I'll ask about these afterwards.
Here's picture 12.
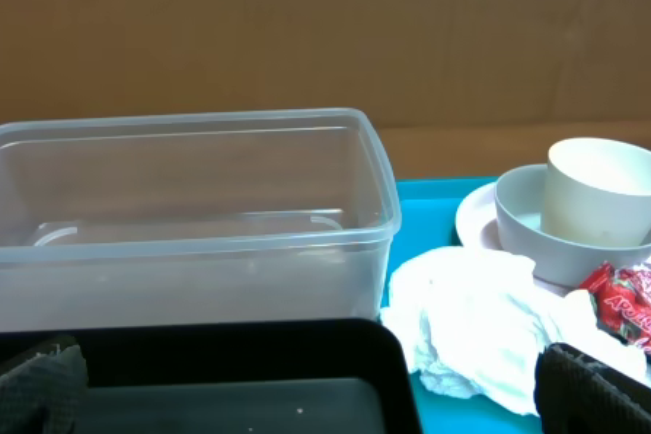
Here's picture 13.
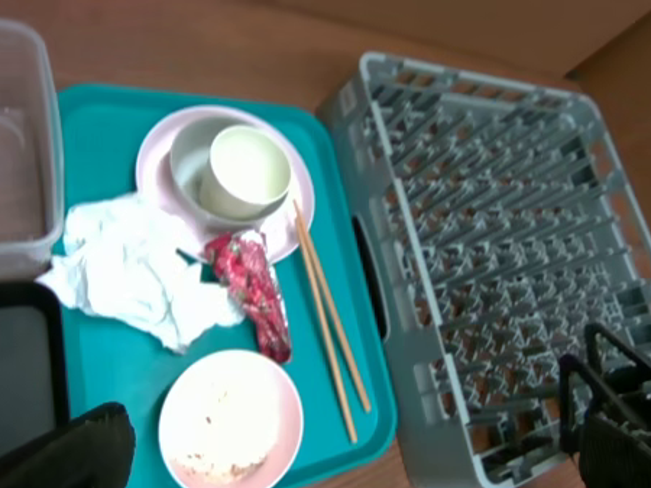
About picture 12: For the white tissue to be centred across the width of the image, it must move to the left.
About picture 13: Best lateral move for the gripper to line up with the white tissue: left.
